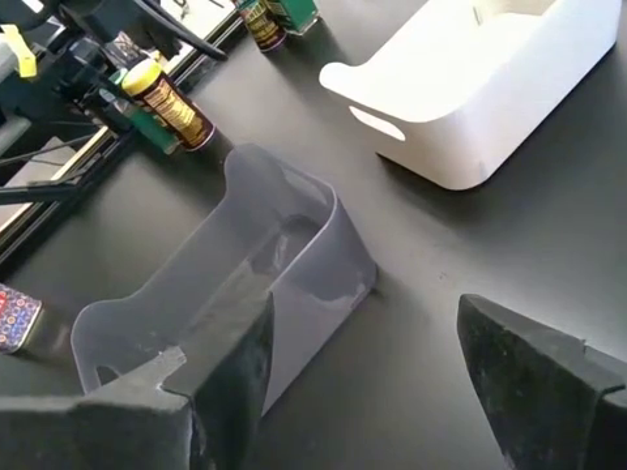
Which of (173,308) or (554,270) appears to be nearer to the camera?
(554,270)

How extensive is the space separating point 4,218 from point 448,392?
0.827 m

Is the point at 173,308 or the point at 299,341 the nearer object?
the point at 299,341

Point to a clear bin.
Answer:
(233, 294)

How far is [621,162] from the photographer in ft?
0.841

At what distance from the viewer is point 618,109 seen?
0.277m

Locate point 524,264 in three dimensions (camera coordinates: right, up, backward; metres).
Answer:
(0.129, -0.018, -0.254)

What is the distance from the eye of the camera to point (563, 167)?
27.5 cm

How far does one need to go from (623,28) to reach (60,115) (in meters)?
0.957

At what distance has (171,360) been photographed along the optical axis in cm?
6.9

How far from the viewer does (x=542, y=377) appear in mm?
69

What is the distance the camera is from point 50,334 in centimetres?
49.1

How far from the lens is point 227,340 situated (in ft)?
0.251

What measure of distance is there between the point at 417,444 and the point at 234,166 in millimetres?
234

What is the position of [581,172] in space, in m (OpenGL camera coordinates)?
(0.174, 0.040, -0.267)

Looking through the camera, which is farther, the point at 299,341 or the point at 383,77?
the point at 383,77

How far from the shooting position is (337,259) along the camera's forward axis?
25.6cm

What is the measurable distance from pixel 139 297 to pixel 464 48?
14.01 inches
